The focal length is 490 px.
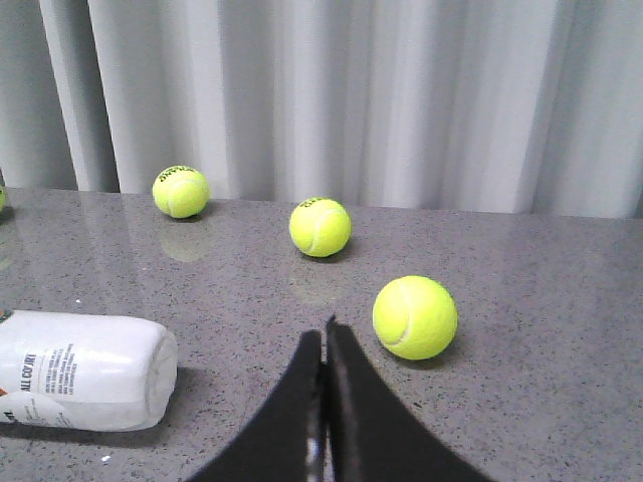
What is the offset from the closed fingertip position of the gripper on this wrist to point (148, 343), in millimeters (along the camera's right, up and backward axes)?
(-111, -41, -199)

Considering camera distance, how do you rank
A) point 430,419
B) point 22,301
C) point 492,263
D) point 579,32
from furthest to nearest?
point 579,32 → point 492,263 → point 22,301 → point 430,419

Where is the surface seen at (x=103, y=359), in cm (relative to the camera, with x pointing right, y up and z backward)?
(-13.0, -7.9, -30.3)

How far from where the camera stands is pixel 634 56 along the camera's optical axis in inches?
23.15

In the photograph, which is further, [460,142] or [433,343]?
[460,142]

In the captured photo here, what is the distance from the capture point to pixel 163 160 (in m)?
0.718

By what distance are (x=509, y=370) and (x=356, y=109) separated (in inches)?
15.47

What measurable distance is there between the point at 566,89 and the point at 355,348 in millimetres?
644

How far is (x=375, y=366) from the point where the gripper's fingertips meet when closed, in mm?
294

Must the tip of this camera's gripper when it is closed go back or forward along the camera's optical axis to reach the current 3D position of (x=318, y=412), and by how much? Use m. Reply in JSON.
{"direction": "back", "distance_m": 0.033}

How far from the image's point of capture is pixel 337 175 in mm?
696

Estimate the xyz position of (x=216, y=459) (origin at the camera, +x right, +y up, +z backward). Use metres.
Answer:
(-0.014, -0.031, -0.067)

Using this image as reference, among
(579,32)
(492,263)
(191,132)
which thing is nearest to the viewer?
(492,263)

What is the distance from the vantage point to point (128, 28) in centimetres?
62.6

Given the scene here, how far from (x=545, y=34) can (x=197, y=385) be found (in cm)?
53.0

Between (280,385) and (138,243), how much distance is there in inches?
20.83

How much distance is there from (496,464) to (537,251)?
1.046 feet

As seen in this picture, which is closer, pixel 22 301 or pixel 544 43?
pixel 22 301

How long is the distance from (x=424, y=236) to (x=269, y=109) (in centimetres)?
27.1

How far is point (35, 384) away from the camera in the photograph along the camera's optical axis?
301 millimetres

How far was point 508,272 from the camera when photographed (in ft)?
1.745

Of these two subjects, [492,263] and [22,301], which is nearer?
[22,301]

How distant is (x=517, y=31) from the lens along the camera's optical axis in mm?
589

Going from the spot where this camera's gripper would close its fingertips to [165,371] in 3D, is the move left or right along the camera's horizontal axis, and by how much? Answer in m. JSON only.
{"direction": "left", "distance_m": 0.107}

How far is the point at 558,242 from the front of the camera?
598 millimetres

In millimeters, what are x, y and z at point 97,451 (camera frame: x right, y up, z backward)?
(-142, -143, -322)

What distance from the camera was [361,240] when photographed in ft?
1.950
